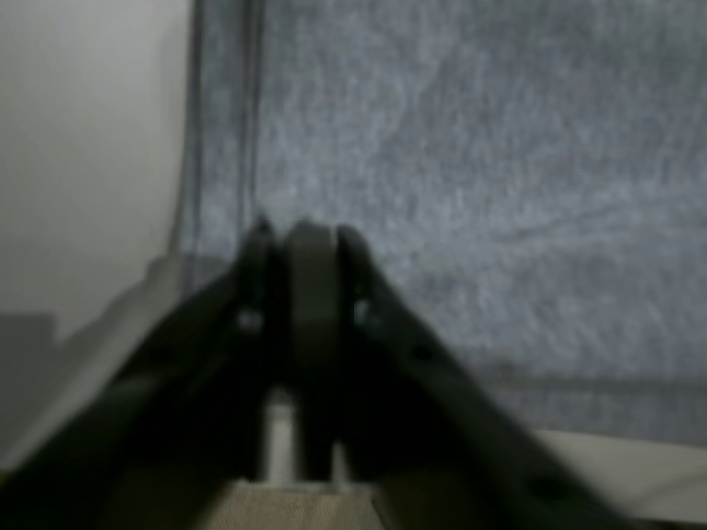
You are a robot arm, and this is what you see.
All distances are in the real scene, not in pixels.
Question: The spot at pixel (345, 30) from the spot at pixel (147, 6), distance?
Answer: It comes to 6 cm.

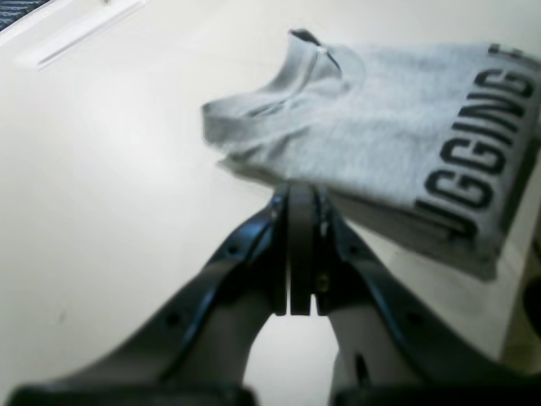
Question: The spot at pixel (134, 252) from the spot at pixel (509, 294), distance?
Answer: It comes to 25 cm.

